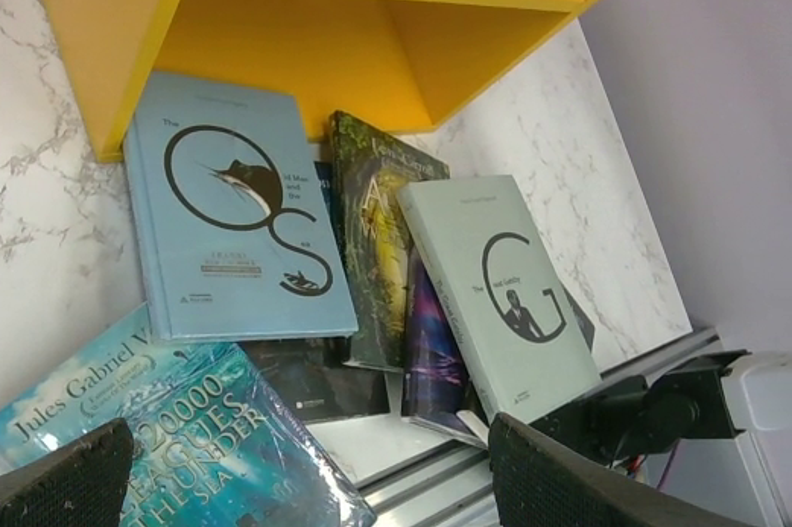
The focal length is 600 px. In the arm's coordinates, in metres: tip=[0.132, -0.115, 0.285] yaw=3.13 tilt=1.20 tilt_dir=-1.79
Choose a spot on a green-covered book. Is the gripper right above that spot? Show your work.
Green-covered book: pixel (374, 164)
Going straight down, the gripper lands at: (108, 483)
Error right in the image: about 0.189 m
Error up in the image: about 0.272 m
Image right, in the arm's axes = (cos(yaw), sin(yaw)) = (cos(3.13), sin(3.13)) = (-1.000, 0.012)
Image up, in the arm's axes = (-sin(yaw), cos(yaw)) = (-0.012, -1.000)
Move = error right * image right + error up * image up = 0.189 * (-1.000, 0.012) + 0.272 * (-0.012, -1.000) = (-0.192, -0.270) m
Target = tip + move = (0.132, -0.115) + (-0.192, -0.270) = (-0.060, -0.385) m
Distance to move = sqrt((-0.192)^2 + (-0.270)^2) = 0.331 m
Lined up (within 0.02 m)? 0.331 >= 0.02, so no
